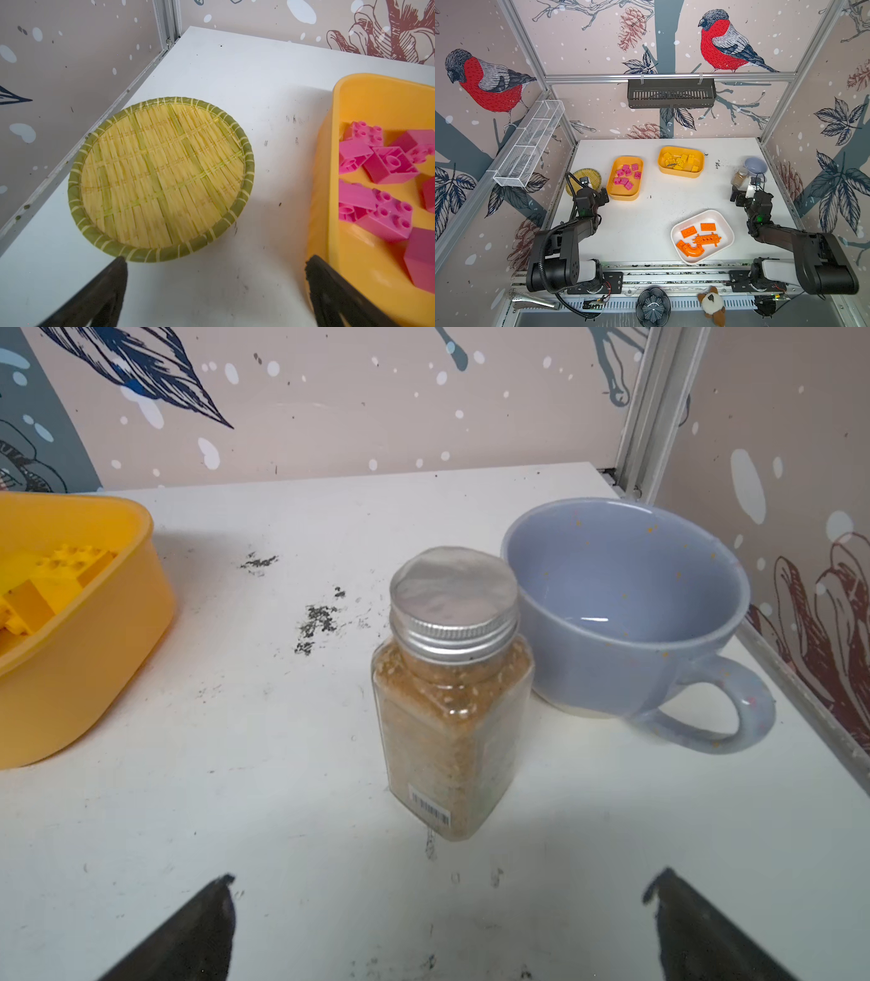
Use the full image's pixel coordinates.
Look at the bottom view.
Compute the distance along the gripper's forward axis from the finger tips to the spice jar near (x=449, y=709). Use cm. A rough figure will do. around 5 centimetres
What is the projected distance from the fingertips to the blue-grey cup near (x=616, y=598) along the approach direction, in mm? around 195 millimetres
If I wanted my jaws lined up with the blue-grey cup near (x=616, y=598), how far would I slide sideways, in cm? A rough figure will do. right by 11 centimetres
